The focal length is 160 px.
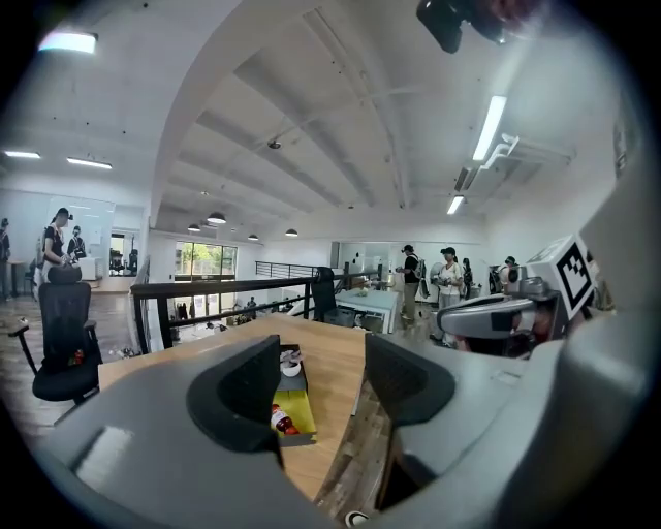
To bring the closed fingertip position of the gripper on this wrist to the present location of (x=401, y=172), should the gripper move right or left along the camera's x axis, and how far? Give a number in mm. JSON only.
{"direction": "right", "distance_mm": 1721}

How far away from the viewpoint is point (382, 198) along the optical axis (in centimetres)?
546.3

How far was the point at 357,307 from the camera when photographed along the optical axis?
1.81m

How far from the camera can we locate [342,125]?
2.32 m

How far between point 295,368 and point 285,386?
2.71 inches

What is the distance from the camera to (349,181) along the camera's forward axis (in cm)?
408.5

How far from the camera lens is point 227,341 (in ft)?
2.30

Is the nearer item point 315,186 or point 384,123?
point 384,123

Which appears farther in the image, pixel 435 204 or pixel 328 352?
pixel 435 204

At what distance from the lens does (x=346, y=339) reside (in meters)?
0.88

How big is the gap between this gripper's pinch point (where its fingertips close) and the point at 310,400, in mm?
508

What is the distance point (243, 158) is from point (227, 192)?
2.25 m

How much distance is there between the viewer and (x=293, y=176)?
410.7cm

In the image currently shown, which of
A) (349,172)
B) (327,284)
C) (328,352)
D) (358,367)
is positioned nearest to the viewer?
(358,367)

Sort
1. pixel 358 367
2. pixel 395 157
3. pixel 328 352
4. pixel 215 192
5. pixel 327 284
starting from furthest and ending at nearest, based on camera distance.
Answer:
pixel 215 192 > pixel 395 157 > pixel 327 284 > pixel 328 352 > pixel 358 367

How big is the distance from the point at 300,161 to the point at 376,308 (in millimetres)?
3964

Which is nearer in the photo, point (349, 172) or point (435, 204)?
point (349, 172)

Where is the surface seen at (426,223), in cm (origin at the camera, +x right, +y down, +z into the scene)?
(371.5, -148.6, 525.1)

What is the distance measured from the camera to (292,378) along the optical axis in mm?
441

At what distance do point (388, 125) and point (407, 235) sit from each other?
440.1cm

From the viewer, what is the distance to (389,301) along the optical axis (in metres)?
1.98

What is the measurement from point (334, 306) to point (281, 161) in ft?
12.79

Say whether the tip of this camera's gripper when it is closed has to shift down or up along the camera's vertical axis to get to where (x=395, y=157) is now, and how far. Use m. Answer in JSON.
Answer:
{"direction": "up", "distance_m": 2.208}

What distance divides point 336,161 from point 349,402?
13.255ft

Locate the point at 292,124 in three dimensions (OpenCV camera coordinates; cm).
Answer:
(-66.5, -262.8, 234.4)

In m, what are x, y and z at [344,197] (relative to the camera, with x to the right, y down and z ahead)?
(0.653, -2.575, 5.878)

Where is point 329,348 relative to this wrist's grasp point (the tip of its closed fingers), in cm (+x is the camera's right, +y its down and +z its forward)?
(0.3, 40.1, 65.3)
